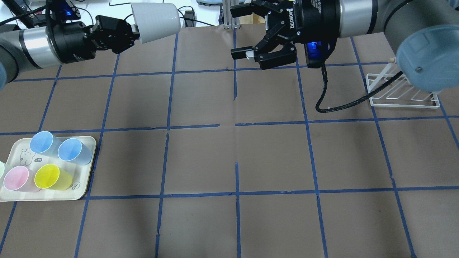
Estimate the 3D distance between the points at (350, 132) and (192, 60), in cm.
65.2
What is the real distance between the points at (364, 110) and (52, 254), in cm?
109.5
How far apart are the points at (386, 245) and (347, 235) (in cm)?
10.7
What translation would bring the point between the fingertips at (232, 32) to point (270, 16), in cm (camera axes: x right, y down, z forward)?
6.3, -1.9, -2.1
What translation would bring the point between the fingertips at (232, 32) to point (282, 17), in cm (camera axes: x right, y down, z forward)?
8.2, -1.5, -2.9
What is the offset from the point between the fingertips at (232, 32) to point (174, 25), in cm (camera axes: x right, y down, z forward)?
-11.5, -4.0, 6.5
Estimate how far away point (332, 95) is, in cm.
90.8
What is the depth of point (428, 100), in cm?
87.5
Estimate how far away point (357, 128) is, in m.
0.859
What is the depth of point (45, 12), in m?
0.476
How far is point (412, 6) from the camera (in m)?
0.320
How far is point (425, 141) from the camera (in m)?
0.829
